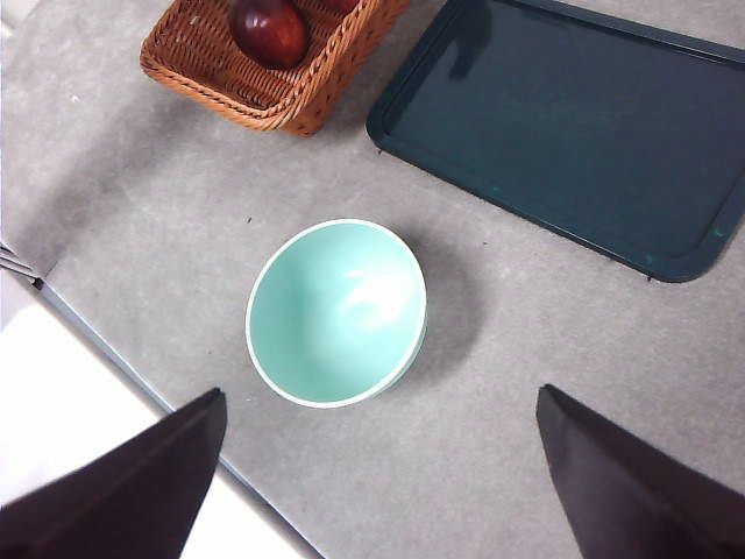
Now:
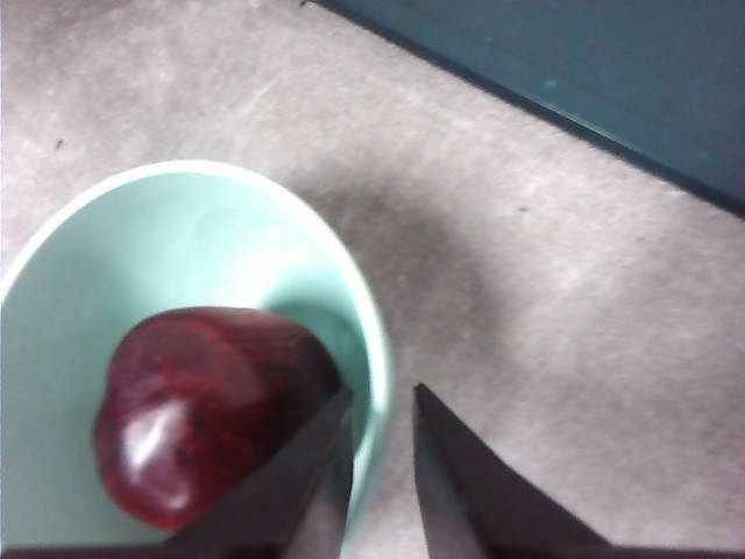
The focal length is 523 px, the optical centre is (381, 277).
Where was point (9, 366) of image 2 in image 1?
[256, 308]
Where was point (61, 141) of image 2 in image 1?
[250, 218]
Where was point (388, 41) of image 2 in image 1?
[421, 169]
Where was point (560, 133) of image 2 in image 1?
[501, 210]
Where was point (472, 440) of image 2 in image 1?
on the gripper
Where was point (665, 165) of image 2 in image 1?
[543, 222]
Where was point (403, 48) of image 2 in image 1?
[429, 173]
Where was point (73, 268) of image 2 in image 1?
[285, 267]
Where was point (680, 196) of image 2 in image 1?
[552, 235]
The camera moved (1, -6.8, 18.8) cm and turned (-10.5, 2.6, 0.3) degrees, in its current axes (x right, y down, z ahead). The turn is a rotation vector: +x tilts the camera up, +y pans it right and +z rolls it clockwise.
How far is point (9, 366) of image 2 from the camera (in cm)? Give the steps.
In image 1: (256, 308)
Lens distortion: small
Corrected for the turn = (256, 308) rotated by (10.5, -2.6, -0.3) degrees = (230, 212)
Shift in x = 230 - 9 = 221 px
Pixels from centre = 230 - 381 = -151 px
Depth = (focal length * move right - pixels from centre * move ahead) / shift = (523 * 1 - (-151) * 18.8) / 221 = (523 - (-2838.8)) / 221 = 3361.8 / 221 = 15.2 cm
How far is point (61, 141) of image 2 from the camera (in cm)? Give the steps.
In image 1: (250, 218)
Lens distortion: small
Corrected for the turn = (250, 218) rotated by (10.5, -2.6, -0.3) degrees = (218, 117)
Shift in x = 218 - 61 = 157 px
Pixels from centre = 218 - 381 = -163 px
Depth = (focal length * move right - pixels from centre * move ahead) / shift = (523 * 1 - (-163) * 18.8) / 157 = (523 - (-3064.4)) / 157 = 3587.4 / 157 = 22.8 cm
